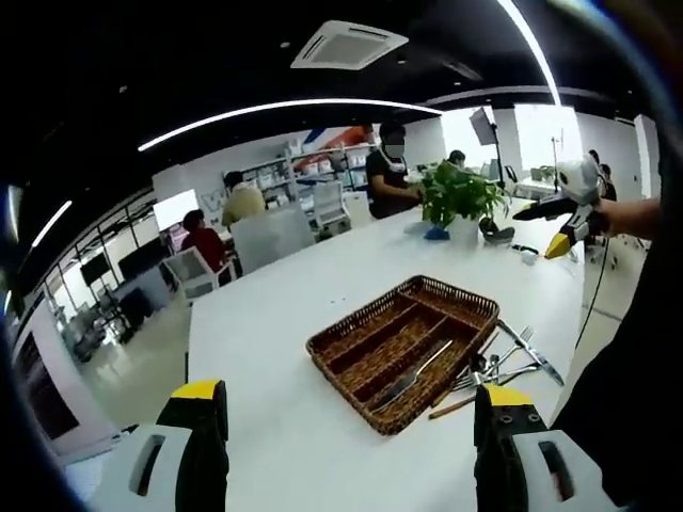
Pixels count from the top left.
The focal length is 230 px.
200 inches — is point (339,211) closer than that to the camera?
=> yep
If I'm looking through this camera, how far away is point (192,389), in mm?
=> approximately 76 millimeters
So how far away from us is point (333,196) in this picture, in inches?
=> approximately 101.2 inches
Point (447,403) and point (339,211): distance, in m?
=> approximately 2.518 meters
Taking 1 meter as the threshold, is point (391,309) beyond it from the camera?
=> nope
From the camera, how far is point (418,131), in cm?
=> approximately 454.1 centimeters
